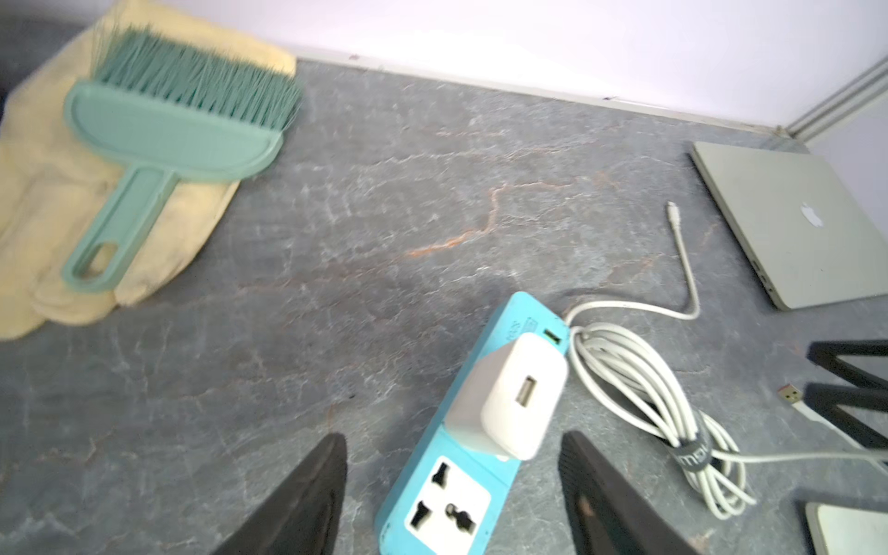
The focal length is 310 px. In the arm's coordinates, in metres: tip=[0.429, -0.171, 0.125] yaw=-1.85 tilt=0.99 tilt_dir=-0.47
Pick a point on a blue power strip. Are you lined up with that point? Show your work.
Blue power strip: pixel (433, 480)
Where the gripper would land if lowered vertically: (397, 451)
Offset right in the picture ≈ 0.015 m
Offset up in the picture ≈ -0.013 m
Picture right, in the arm's axes = (cos(yaw), sin(yaw)) = (cos(-1.85), sin(-1.85)) = (-0.276, -0.961)
Picture up, in the arm's axes = (-sin(yaw), cos(yaw)) = (0.961, -0.276)
Move = offset right × picture right + offset up × picture up = 0.015 × (-0.276, -0.961) + (-0.013) × (0.961, -0.276) = (-0.017, -0.011) m
Goal = tip + move = (0.429, -0.171) + (-0.017, -0.011) = (0.412, -0.182) m
Length of the move = √((-0.017)² + (-0.011)²) = 0.02025 m
Lined up (within 0.02 m)? 0.02025 ≥ 0.02, so no
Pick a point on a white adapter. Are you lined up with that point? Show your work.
White adapter: pixel (509, 398)
Where the gripper would land if lowered vertically: (397, 451)
Offset right in the picture ≈ 0.031 m
Offset up in the picture ≈ 0.017 m
Picture right, in the arm's axes = (cos(yaw), sin(yaw)) = (cos(-1.85), sin(-1.85)) = (-0.276, -0.961)
Picture up, in the arm's axes = (-sin(yaw), cos(yaw)) = (0.961, -0.276)
Move = offset right × picture right + offset up × picture up = 0.031 × (-0.276, -0.961) + 0.017 × (0.961, -0.276) = (0.008, -0.034) m
Goal = tip + move = (0.429, -0.171) + (0.008, -0.034) = (0.437, -0.205) m
Length of the move = √(0.008² + (-0.034)²) = 0.035 m
Lined up (within 0.02 m)? 0.035 ≥ 0.02, so no
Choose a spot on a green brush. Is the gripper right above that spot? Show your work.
Green brush: pixel (177, 125)
Where the gripper would land if lowered vertically: (397, 451)
Offset right in the picture ≈ -0.167 m
Offset up in the picture ≈ 0.182 m
Picture right, in the arm's axes = (cos(yaw), sin(yaw)) = (cos(-1.85), sin(-1.85)) = (-0.276, -0.961)
Picture up, in the arm's axes = (-sin(yaw), cos(yaw)) = (0.961, -0.276)
Move = offset right × picture right + offset up × picture up = -0.167 × (-0.276, -0.961) + 0.182 × (0.961, -0.276) = (0.221, 0.110) m
Goal = tip + move = (0.429, -0.171) + (0.221, 0.110) = (0.650, -0.061) m
Length of the move = √(0.221² + 0.110²) = 0.247 m
Lined up (within 0.02 m)? 0.247 ≥ 0.02, so no
